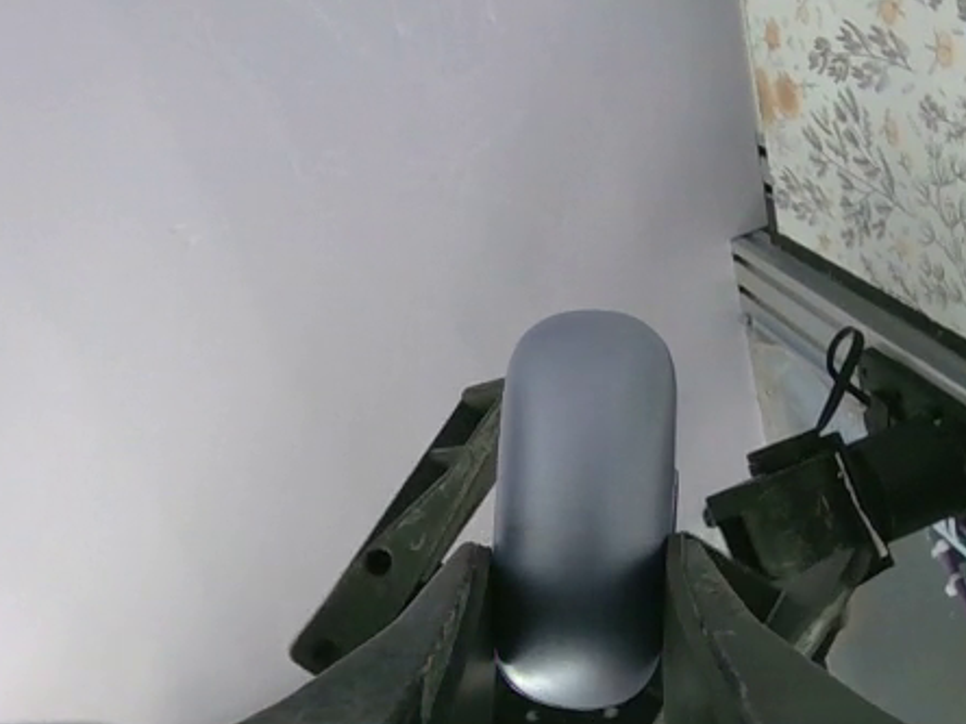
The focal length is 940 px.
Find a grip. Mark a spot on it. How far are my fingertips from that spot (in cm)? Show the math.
Where the fingertips would meet: pixel (580, 552), depth ~ 14.9 cm
Grip: pixel (581, 609), depth ~ 13.6 cm
Forward = object depth - fingertip depth = 13.6 - 14.9 = -1.3 cm
Right of the fingertips ~ 0.0 cm
Down from the fingertips ~ 0.7 cm
Straight-line distance = sqrt(forward**2 + right**2 + down**2) = sqrt((-1.3)**2 + 0.0**2 + 0.7**2) = 1.5 cm
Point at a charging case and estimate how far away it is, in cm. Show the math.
Position in the image: (586, 494)
Edge pixels: (572, 709), (598, 312)
Size in pixels = sqrt((598 - 572)**2 + (709 - 312)**2) = 398 px
Physical size ~ 6.0 cm
Distance from the camera = focal length * physical size / size in pixels = 940 * 6.0 / 398 = 14.2 cm
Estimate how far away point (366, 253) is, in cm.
71.4
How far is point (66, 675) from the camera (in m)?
0.800
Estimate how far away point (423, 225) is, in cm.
71.6
